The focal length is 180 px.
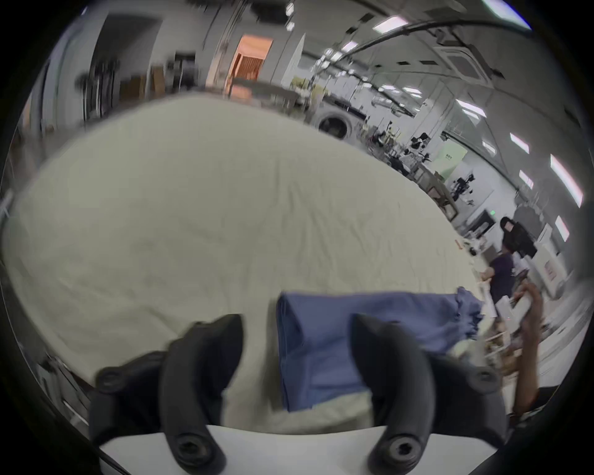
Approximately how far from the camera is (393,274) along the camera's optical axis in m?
0.304

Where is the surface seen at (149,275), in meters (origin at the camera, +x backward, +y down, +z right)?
(-0.132, 0.038, -0.148)

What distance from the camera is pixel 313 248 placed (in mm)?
258

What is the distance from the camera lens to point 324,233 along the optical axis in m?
0.291

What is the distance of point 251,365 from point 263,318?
49 mm

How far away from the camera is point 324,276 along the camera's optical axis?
0.233 meters

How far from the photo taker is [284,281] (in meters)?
0.203

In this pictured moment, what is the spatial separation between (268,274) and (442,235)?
34.85 inches

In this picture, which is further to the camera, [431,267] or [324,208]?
[431,267]

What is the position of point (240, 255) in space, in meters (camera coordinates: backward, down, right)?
(-0.198, 0.020, -0.066)

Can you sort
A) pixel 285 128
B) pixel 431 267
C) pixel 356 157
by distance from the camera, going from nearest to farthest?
pixel 431 267 < pixel 285 128 < pixel 356 157

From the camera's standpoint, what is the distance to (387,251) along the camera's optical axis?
1.135 ft

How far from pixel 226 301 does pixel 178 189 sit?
0.184 m

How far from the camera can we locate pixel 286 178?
355 mm

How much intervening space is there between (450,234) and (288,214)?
42.87 inches

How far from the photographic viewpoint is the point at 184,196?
0.214 metres

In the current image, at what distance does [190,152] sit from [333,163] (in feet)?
1.457

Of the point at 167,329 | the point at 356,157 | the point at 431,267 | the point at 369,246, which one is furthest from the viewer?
the point at 356,157

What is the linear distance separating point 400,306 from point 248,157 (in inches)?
16.27

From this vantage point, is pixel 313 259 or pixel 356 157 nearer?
pixel 313 259

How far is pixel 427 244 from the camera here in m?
0.496

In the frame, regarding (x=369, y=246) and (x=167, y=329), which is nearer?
(x=167, y=329)

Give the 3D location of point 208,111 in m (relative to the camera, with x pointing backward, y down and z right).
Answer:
(-0.512, -0.497, -0.346)
